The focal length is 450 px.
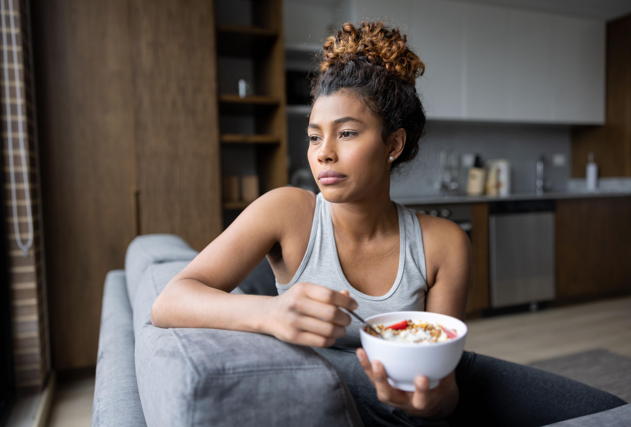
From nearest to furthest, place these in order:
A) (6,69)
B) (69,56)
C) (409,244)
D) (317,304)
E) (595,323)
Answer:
(317,304), (409,244), (6,69), (69,56), (595,323)

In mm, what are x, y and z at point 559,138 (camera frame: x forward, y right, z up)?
(4531, 2444, 757)

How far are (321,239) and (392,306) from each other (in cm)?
21

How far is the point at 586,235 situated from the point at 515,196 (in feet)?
2.75

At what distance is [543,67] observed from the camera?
156 inches

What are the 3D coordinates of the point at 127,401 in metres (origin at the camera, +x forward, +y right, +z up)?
(0.71, -0.30, -0.30)

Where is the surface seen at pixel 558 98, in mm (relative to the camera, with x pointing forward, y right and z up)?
(4031, 2170, 1028)

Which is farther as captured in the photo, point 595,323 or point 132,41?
point 595,323

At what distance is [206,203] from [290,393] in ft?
7.72

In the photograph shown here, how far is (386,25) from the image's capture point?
1.04 m

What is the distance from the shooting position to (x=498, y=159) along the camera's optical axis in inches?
165

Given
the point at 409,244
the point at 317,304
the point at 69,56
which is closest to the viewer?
the point at 317,304

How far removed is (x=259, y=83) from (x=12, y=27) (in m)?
1.58

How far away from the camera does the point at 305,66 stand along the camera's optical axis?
11.5ft

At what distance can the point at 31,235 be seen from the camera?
7.01ft

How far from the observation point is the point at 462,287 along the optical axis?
1001 millimetres

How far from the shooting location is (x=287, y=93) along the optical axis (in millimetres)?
3221

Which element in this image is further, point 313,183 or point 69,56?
point 313,183

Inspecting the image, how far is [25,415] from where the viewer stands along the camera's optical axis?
1.97m

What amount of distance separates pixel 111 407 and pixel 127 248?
2025mm

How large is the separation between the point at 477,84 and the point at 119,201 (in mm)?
2875

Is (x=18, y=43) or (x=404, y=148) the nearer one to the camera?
(x=404, y=148)

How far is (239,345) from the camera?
20.2 inches
